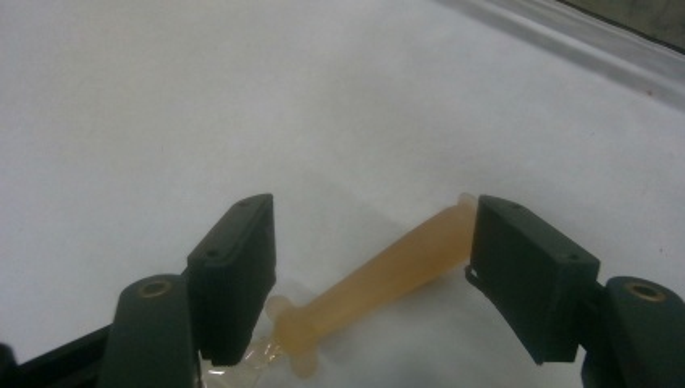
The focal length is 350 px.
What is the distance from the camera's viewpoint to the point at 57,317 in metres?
0.131

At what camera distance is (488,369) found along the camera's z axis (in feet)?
0.388

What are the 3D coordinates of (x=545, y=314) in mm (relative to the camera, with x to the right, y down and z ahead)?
(40, 24, 69)

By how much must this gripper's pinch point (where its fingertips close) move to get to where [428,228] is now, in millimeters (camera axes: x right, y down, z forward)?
(24, 6, 18)

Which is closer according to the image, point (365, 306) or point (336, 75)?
point (365, 306)

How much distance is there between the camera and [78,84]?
0.529 ft

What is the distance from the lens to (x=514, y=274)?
7.8cm

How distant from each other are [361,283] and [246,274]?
62 millimetres

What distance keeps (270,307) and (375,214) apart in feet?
0.170

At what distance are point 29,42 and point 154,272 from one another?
5.33 inches

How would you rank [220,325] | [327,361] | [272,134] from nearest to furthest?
[220,325]
[327,361]
[272,134]

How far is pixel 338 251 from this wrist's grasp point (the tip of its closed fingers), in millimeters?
27

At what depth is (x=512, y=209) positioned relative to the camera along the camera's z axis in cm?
8.4

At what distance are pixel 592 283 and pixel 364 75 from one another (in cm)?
11.8

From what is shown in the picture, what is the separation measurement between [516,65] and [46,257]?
0.209 meters

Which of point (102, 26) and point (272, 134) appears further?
point (102, 26)

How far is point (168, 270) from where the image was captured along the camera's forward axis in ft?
0.440

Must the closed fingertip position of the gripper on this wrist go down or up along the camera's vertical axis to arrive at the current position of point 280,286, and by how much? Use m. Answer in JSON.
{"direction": "down", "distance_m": 0.028}

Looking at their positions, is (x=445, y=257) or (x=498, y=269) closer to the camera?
(x=498, y=269)

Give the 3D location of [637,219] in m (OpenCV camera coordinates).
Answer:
(0.109, 0.009, 0.129)

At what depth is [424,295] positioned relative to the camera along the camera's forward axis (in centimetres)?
12.6

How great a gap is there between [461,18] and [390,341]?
0.141m

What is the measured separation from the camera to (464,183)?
0.137 metres

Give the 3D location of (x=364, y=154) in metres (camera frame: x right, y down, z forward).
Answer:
(0.009, -0.016, 0.143)

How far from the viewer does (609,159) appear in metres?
0.136

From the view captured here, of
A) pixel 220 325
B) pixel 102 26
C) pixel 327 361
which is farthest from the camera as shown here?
pixel 102 26

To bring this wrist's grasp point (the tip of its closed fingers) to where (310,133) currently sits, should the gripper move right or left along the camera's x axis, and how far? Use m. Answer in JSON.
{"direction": "left", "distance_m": 0.022}
